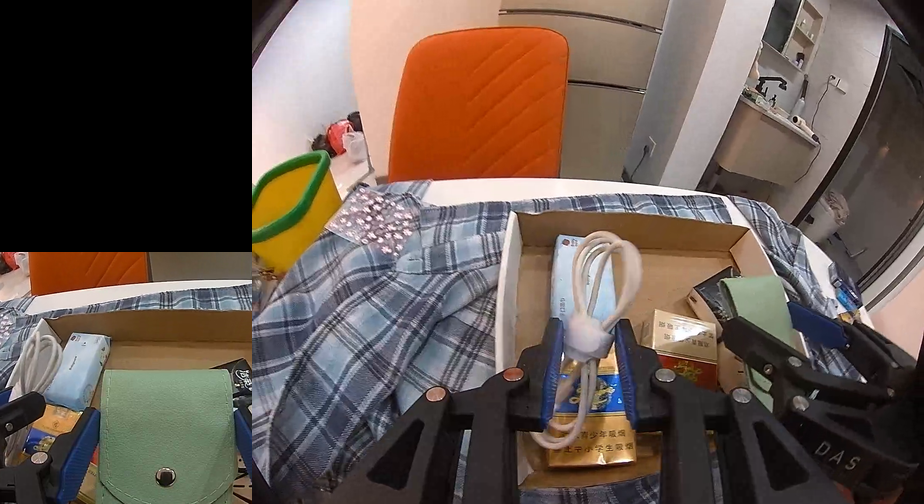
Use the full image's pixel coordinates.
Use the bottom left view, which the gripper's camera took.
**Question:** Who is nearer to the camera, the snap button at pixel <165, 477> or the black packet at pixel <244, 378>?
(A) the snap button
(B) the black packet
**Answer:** (A) the snap button

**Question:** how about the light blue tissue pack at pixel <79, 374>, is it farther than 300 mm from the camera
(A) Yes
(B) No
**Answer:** (B) No

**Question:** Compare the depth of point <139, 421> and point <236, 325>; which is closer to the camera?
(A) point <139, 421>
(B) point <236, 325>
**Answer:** (A) point <139, 421>

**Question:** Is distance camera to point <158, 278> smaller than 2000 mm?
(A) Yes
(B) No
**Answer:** (A) Yes

